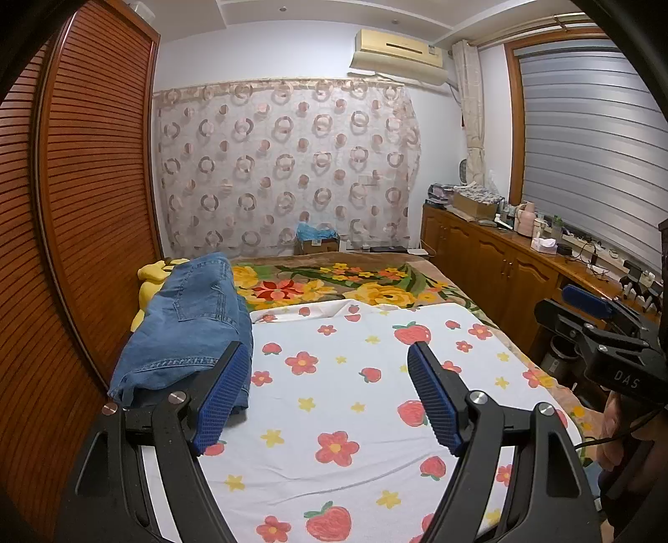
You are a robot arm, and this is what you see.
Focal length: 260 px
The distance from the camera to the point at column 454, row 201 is 6.0ft.
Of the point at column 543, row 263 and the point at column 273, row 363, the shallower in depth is the point at column 273, row 363.
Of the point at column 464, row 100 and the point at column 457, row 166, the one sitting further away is the point at column 457, row 166.
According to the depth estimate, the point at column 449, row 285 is 4.1ft from the camera.
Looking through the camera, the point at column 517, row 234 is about 4.6ft away.
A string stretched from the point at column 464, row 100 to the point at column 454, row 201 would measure 3.2ft.
